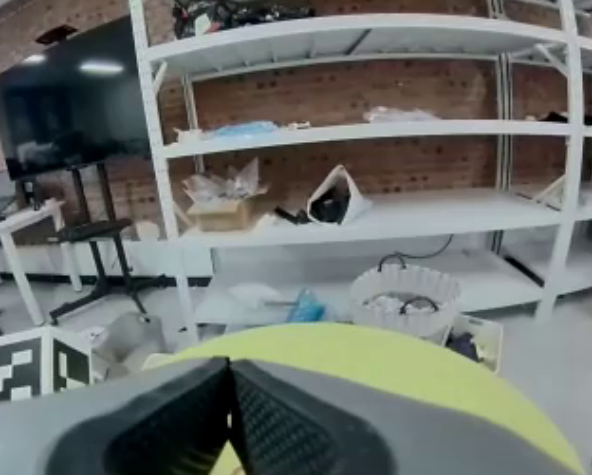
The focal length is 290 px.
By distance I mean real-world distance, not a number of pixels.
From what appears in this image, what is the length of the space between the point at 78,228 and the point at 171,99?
3.280 ft

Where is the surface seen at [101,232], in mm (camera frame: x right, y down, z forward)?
(-1091, -14, 1384)

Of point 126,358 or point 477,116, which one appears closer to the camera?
point 126,358

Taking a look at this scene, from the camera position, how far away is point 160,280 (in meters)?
2.04

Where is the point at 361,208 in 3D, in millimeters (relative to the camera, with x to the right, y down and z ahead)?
(321, -140, 1424)

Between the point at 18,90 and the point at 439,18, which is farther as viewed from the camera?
the point at 18,90

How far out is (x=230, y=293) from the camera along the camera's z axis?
160.6 centimetres

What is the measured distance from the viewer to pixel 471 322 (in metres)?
1.40

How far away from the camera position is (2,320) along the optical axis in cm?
147.2

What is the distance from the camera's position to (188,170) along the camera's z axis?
1729 mm

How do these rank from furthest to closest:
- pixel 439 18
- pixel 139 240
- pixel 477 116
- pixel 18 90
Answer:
pixel 139 240 > pixel 477 116 > pixel 18 90 > pixel 439 18

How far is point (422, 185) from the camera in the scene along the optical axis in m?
1.89

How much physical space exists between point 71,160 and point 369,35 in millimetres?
1685

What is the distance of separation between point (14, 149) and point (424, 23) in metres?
2.33

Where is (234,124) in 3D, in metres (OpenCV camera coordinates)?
(-0.366, -0.709, 1.687)

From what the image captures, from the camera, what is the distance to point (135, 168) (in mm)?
1752

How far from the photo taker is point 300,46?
1251 mm

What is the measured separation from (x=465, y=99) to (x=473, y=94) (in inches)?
2.83

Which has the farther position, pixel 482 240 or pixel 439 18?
pixel 482 240

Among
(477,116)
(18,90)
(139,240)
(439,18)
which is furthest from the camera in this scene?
(139,240)

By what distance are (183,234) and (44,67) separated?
1287 millimetres

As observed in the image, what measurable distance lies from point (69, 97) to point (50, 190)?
976 mm

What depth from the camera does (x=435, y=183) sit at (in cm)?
188.7
